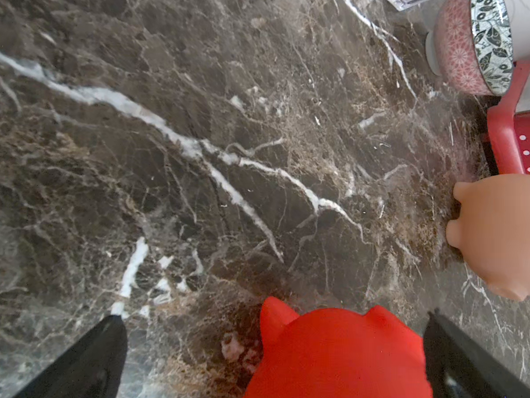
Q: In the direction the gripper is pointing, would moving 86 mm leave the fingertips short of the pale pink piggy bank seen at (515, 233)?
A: Yes.
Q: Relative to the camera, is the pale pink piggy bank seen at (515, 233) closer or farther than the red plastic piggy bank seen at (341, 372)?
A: Farther.
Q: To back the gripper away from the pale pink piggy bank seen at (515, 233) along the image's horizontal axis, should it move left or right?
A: Left.
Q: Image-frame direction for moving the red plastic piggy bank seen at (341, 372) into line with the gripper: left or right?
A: Left.
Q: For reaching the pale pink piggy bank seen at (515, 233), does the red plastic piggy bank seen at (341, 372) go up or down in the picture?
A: Up.
